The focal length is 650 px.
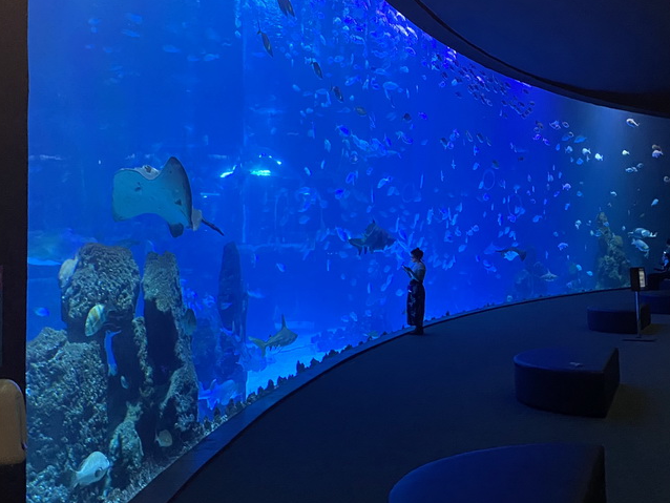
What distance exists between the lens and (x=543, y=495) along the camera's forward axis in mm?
3105

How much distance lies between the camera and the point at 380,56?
53.0 ft

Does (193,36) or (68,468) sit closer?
(68,468)

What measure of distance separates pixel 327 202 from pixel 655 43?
834 centimetres

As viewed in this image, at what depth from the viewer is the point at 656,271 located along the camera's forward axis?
61.6ft

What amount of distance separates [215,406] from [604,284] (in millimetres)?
18198

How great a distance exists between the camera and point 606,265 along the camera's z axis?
23.1 m

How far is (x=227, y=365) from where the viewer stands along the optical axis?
33.4ft

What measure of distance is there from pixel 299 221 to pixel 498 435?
28.1ft

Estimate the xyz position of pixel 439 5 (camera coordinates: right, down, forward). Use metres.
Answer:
(2.02, -4.77, 12.20)

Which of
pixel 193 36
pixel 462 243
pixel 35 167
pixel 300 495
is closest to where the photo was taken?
pixel 300 495

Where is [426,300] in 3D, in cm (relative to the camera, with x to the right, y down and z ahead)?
(282, 148, 1976)

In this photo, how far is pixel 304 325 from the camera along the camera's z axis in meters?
15.6

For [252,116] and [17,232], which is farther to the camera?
[252,116]

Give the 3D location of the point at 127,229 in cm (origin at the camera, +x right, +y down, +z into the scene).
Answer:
(-252, -29, 830)

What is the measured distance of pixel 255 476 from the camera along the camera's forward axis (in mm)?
4986

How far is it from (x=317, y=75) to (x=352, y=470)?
9902 mm

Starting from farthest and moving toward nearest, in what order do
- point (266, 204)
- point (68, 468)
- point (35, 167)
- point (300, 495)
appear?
point (266, 204), point (35, 167), point (68, 468), point (300, 495)

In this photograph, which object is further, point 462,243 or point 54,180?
point 462,243

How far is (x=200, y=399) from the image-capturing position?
8861 millimetres

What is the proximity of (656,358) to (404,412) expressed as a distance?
4.33 meters

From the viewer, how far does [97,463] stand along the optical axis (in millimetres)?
6194

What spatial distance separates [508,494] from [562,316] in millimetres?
11400
